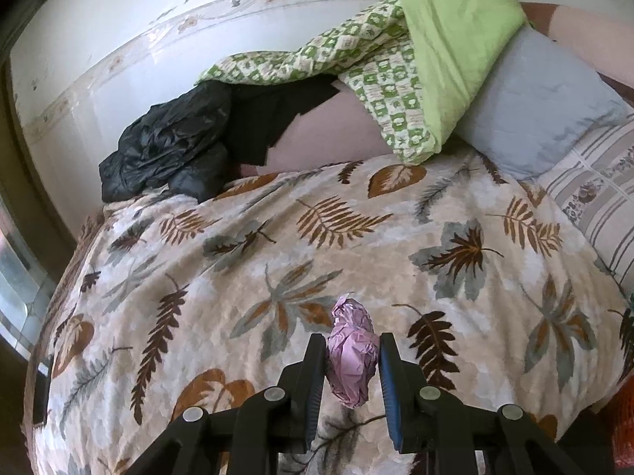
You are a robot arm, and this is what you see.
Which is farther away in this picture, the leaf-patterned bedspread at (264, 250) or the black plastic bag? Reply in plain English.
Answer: I think the black plastic bag.
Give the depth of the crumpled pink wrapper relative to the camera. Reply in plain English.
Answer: 10.5 cm or so.
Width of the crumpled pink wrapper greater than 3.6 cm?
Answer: no
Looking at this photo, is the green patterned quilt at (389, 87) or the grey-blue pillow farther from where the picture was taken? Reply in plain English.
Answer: Looks like the green patterned quilt.
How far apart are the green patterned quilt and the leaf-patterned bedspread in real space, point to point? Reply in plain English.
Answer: About 47.8 cm.
